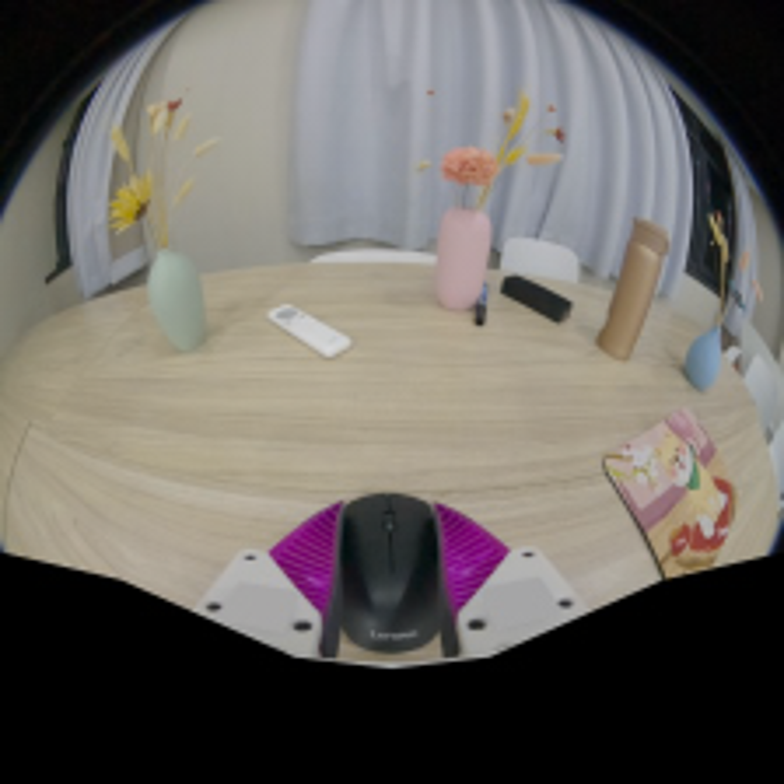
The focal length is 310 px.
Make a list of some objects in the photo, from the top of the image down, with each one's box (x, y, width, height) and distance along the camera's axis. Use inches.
- pink vase: [438, 206, 52, 106], 13.6 in
- white chair: [500, 238, 81, 46], 35.2 in
- green vase: [147, 248, 59, 102], 10.2 in
- black rectangular case: [500, 276, 70, 46], 17.7 in
- white remote control: [270, 304, 80, 53], 13.4 in

